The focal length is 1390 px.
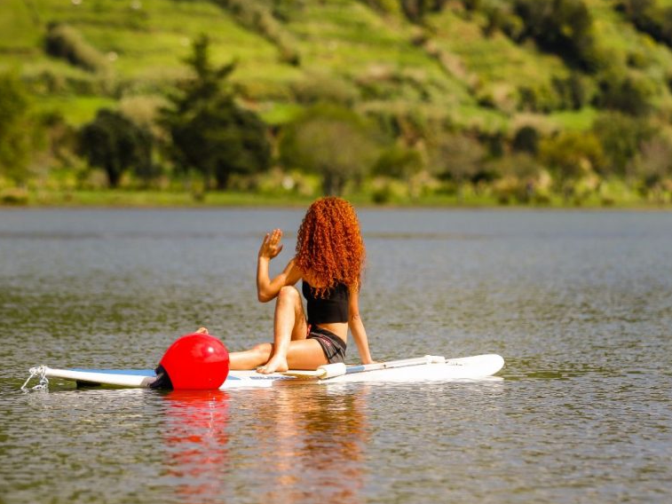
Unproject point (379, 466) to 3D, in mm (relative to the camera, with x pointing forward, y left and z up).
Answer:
(11580, -362, -1784)

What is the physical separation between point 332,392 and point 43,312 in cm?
1198

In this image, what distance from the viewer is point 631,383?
55.6 feet

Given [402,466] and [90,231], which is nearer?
[402,466]

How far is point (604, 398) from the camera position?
15655 mm

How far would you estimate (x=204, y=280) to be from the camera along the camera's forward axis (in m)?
36.7

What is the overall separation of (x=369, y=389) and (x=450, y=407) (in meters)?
1.66

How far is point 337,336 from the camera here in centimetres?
1685

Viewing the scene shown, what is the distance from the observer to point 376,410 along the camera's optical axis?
1471 cm

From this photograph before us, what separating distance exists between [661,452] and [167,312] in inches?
612

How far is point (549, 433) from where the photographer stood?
13274 millimetres

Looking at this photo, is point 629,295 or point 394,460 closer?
point 394,460

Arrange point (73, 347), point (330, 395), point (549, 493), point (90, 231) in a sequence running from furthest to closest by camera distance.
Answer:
1. point (90, 231)
2. point (73, 347)
3. point (330, 395)
4. point (549, 493)

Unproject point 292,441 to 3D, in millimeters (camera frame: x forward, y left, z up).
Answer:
(12714, 397, -1732)

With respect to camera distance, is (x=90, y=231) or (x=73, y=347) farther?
(x=90, y=231)

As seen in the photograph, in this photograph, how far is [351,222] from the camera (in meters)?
16.7

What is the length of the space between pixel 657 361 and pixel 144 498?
10.7 m

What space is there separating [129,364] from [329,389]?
3684 millimetres

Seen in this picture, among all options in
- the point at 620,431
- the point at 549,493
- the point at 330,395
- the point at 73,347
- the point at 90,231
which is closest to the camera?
the point at 549,493

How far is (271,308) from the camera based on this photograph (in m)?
28.5

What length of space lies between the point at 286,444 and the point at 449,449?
147 cm

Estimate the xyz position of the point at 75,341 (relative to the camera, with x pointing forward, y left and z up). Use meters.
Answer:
(21.55, 4.03, -1.38)

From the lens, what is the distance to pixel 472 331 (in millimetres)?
23406
